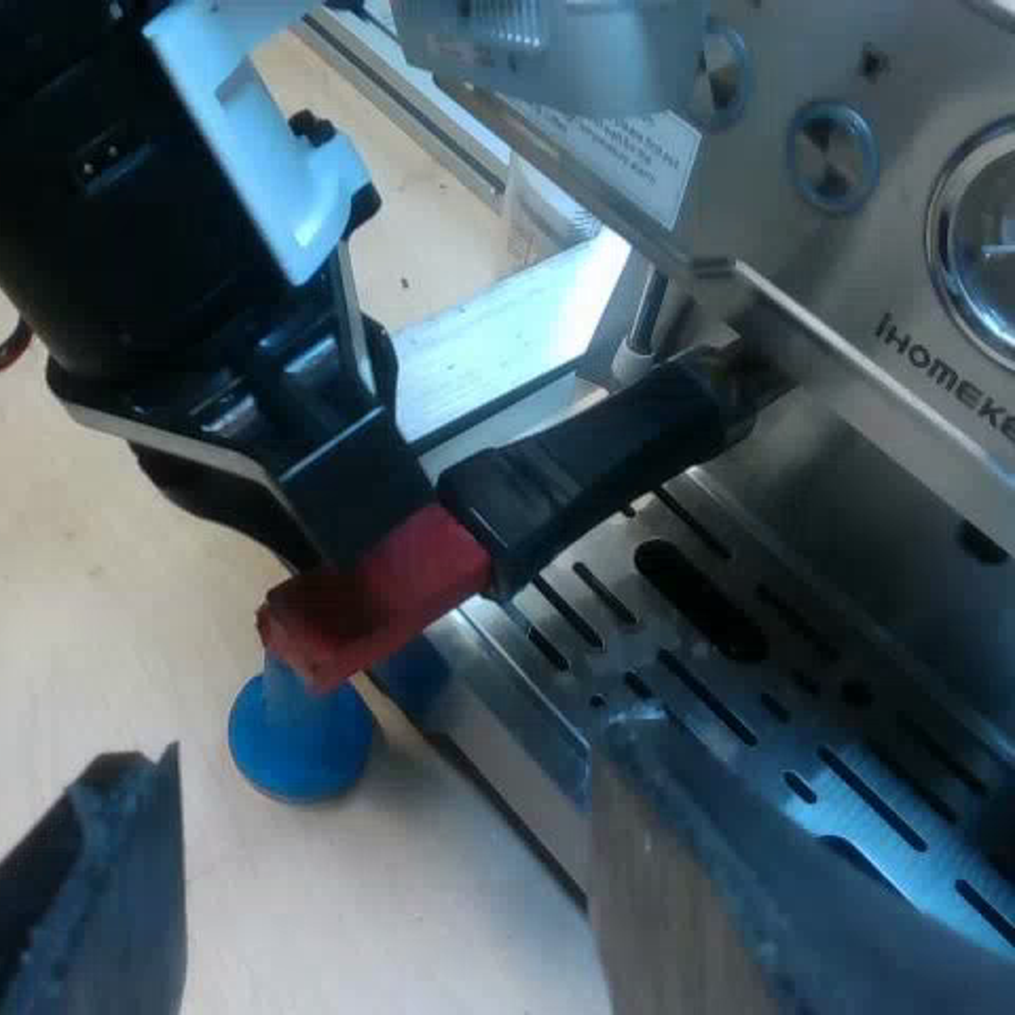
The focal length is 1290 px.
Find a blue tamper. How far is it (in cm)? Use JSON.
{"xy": [301, 730], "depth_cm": 43.3}
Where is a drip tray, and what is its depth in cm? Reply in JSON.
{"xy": [720, 635], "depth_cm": 43.8}
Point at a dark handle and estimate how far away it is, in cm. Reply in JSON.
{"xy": [593, 466], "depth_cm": 29.2}
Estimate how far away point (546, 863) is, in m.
0.444
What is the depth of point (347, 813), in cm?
45.0
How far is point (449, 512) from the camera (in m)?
0.284
